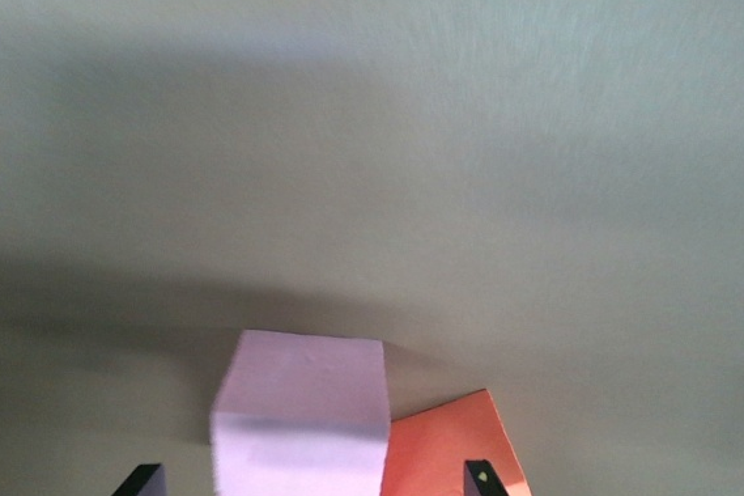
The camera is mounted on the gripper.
Tell me the sideways distance I'd have to cover to line up with the pink block at (301, 408). Answer in m. Reply in plain English. Probably 0.006 metres to the left.
Based on this wrist cam shot, is the orange block at (432, 441) left of where the TCP is now? no
From the camera's perspective on the wrist, up or down to point at the pink block at (301, 408)? Reply in plain English. The answer is up.
